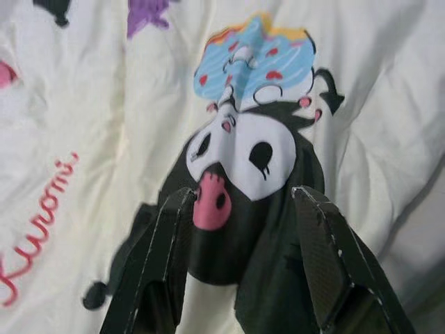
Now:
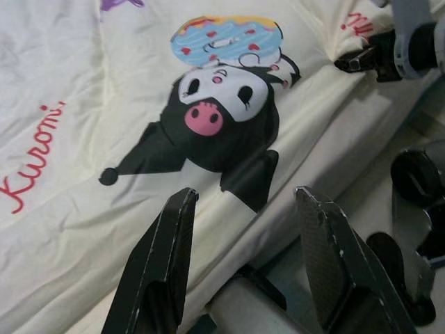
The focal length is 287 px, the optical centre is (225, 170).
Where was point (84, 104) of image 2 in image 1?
[97, 156]
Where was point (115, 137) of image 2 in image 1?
[122, 205]
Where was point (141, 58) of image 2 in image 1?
[164, 93]
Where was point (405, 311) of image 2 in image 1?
on the gripper
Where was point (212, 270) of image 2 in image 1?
out of view
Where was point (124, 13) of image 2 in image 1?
[152, 38]
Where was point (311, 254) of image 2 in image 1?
on the gripper
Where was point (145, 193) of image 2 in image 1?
hidden
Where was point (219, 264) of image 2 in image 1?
out of view
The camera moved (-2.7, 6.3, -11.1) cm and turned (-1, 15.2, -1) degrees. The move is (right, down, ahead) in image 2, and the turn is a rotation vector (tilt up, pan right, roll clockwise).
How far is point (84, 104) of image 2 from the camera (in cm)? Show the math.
In image 1: (97, 156)
Lens distortion: small
Without the rotation = (97, 156) rotated by (1, -15.2, 1) degrees = (-9, 145)
Shift in x = -9 − 84 = -93 px
Pixels from centre = -9 − 225 = -234 px
Depth = (focal length × move right − pixels from centre × move ahead) / shift = (287 × (-2.7) − (-234) × (-11.1)) / (-93) = (-774.9 − 2597.4) / (-93) = -3372.3 / (-93) = 36.3 cm
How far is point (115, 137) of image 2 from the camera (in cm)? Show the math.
In image 1: (122, 205)
Lens distortion: small
Without the rotation = (122, 205) rotated by (1, -15.2, 1) degrees = (24, 202)
Shift in x = 24 − 115 = -91 px
Pixels from centre = 24 − 225 = -201 px
Depth = (focal length × move right − pixels from centre × move ahead) / shift = (287 × (-2.7) − (-201) × (-11.1)) / (-91) = (-774.9 − 2231.1) / (-91) = -3006 / (-91) = 33.0 cm
